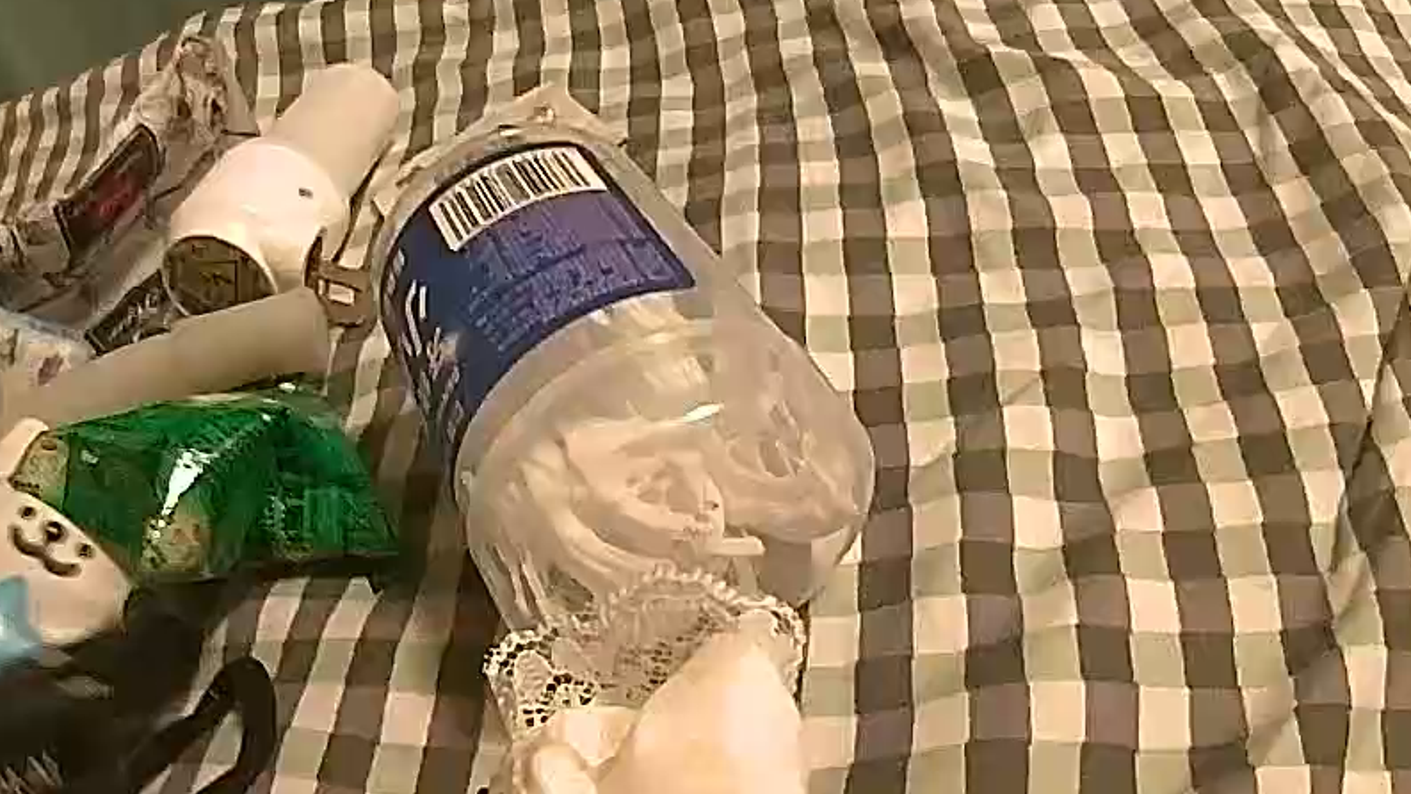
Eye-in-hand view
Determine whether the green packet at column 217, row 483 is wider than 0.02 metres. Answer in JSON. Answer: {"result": true}
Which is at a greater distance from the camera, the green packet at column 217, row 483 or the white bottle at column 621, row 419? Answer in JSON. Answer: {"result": "green packet"}
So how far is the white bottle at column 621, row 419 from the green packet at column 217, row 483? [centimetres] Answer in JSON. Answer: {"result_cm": 8.7}
